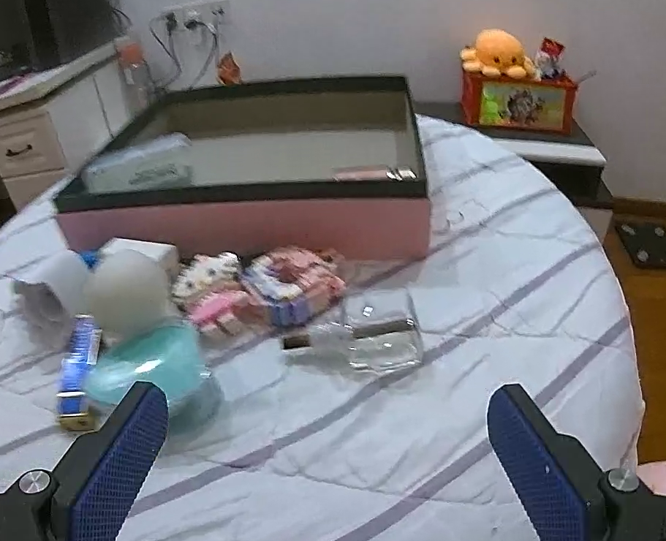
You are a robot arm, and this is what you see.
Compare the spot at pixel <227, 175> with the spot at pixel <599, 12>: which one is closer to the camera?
the spot at pixel <227, 175>
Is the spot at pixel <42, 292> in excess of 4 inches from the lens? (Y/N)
Y
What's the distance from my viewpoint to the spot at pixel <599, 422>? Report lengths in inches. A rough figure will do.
8 inches
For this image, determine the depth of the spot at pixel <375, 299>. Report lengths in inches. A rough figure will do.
11 inches
